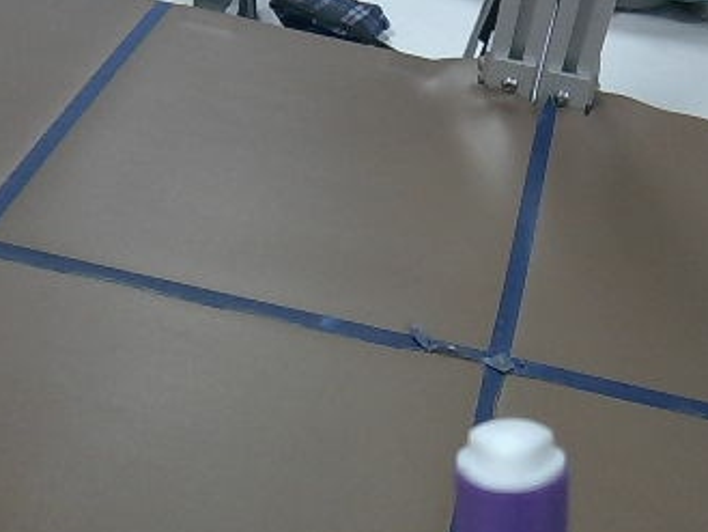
| point (153,225) z distance from camera | 488 millimetres |
| point (642,126) distance to camera | 583 millimetres |
| Euclidean point (153,225)–point (633,457) | 248 millimetres |
| more distant: point (633,457) or point (95,145) | point (95,145) |
| point (564,197) ↔ point (315,403) distance | 197 millimetres |
| point (564,197) behind point (315,403) (depth) | 115 millimetres |
| range point (317,54) to point (95,145) | 152 millimetres |
